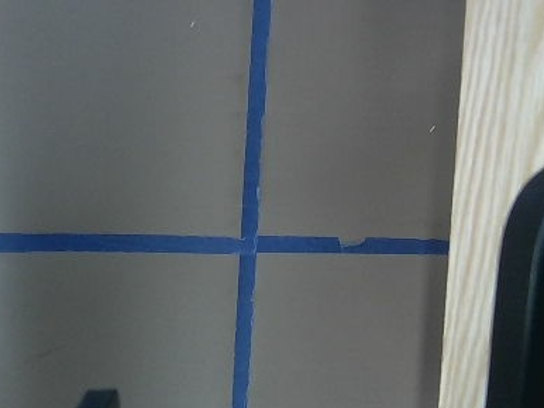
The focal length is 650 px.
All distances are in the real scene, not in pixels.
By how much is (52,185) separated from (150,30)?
0.323ft

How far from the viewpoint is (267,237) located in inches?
15.21

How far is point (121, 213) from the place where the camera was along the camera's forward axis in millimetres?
363

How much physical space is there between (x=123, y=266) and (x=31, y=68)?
0.115m

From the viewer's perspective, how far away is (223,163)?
0.374 meters

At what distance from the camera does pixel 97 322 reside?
14.36 inches

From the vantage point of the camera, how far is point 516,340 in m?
0.118

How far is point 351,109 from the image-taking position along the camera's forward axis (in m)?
0.390

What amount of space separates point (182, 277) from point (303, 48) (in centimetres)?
14.9

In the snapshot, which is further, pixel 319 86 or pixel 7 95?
pixel 319 86

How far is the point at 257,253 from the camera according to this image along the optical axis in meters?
0.386

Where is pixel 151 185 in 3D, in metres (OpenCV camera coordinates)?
(-0.067, -0.010, 0.364)

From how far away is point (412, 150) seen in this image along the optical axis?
1.315 ft

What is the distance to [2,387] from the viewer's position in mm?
355

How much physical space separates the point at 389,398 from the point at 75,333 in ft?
0.654

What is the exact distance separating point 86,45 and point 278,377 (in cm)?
21.9

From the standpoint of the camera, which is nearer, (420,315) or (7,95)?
(7,95)

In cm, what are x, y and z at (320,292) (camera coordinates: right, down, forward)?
(3.0, 5.4, 39.5)

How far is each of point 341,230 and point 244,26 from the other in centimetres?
13.1

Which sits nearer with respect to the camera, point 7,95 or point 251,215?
point 7,95

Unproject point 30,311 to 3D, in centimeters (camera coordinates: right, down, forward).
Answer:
(-13.4, 5.9, 35.6)
